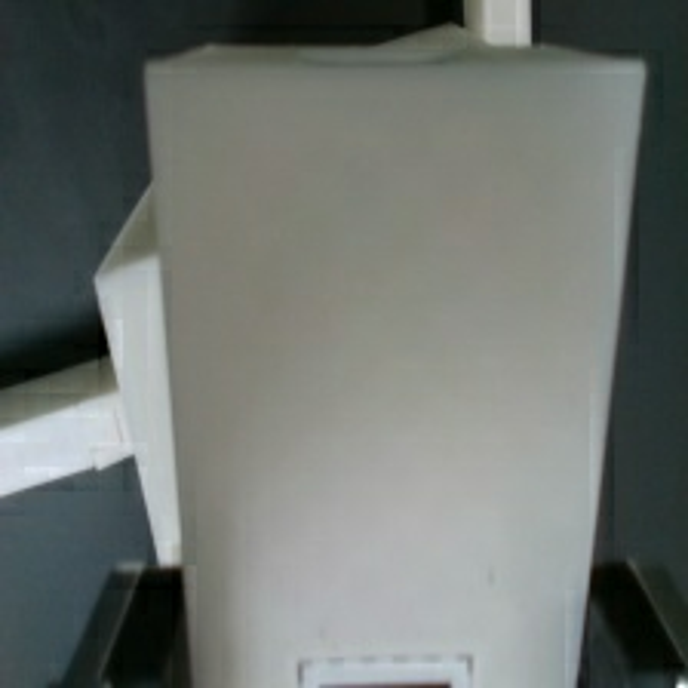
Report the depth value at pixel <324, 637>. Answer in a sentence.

It's about 7cm away.

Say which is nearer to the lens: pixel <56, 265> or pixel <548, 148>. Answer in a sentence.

Pixel <548, 148> is nearer.

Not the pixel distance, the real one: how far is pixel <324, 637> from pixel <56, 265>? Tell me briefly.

roughly 23cm

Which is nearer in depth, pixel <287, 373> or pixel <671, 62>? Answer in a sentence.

Pixel <287, 373> is closer to the camera.

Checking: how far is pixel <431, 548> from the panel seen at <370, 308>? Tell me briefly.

Roughly 2cm.

